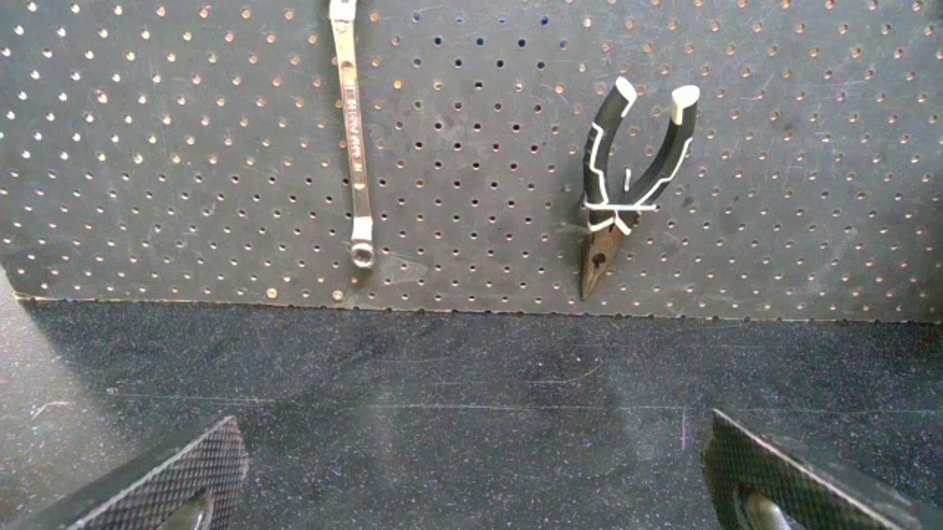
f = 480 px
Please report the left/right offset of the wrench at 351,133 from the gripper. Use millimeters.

Approximately 85 millimeters left.

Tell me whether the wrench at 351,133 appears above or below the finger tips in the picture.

In the picture, the wrench at 351,133 is above the finger tips.

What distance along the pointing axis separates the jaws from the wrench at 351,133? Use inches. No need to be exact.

9 inches ahead.

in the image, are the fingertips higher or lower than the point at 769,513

In the image, the fingertips appear higher than the point at 769,513.

